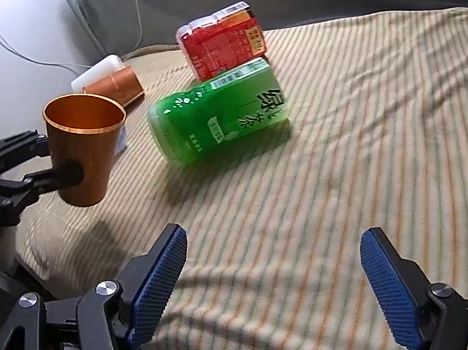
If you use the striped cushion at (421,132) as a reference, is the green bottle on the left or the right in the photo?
left
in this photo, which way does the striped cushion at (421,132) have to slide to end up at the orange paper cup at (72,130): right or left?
left
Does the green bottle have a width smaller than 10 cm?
Yes
